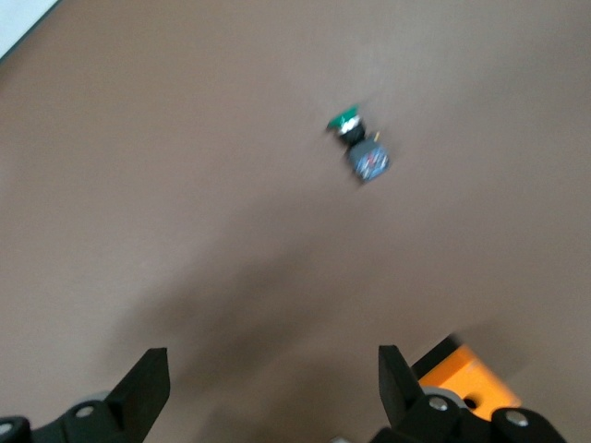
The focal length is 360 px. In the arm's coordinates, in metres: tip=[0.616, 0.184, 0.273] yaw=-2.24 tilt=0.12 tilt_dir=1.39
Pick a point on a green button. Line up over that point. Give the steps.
Green button: at (357, 148)
Where the gripper would land: (309, 232)
Gap right in the picture ~ 0.055 m
Gap up in the picture ~ 0.100 m
Picture right, in the arm's axes = (cos(yaw), sin(yaw)) = (cos(-2.24), sin(-2.24)) = (-0.620, -0.784)
Picture up, in the arm's axes = (-sin(yaw), cos(yaw)) = (0.784, -0.620)
Move = gap right * picture right + gap up * picture up = 0.055 * (-0.620, -0.784) + 0.100 * (0.784, -0.620) = (0.044, -0.105) m
New position = tip + move = (0.616, 0.184) + (0.044, -0.105) = (0.660, 0.079) m
Length of the move = sqrt(0.044**2 + (-0.105)**2) = 0.114 m
Lined up to begin with (within 0.02 m)? 0.114 >= 0.02, so no
